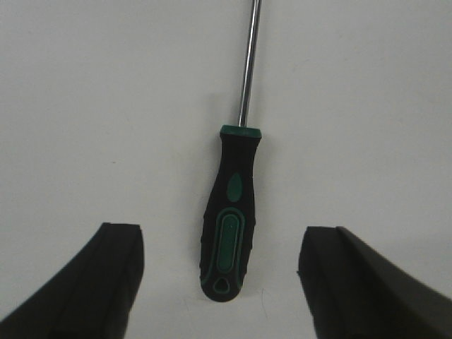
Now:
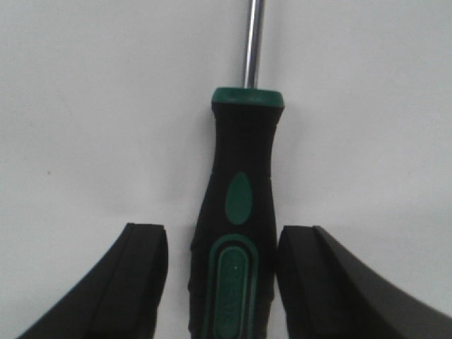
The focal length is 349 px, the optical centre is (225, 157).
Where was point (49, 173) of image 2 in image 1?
[114, 163]
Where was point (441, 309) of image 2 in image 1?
hidden
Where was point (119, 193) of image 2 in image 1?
[157, 179]
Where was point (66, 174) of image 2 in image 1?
[125, 164]
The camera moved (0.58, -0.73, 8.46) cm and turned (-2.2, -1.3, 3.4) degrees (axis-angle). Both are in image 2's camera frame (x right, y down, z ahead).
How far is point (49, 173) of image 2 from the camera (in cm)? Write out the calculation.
Same point in image 1: (114, 163)
Lens distortion: small
With the camera's turn undone = (114, 163) rotated by (2.2, 1.3, -3.4) degrees = (123, 156)
Disparity in x = 123 - 49 = 74 px
Pixels from centre = 123 - 225 = -102 px
Depth = (focal length × move right - pixels from centre × move ahead) / disparity = (349 × 0.58 - (-102) × 8.46) / 74 = (202.42 - (-862.92)) / 74 = 1065.34 / 74 = 14.4 cm
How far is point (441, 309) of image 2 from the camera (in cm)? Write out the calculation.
Same point in image 1: hidden, so can't triangulate
Estimated depth ≈ 15.7 cm
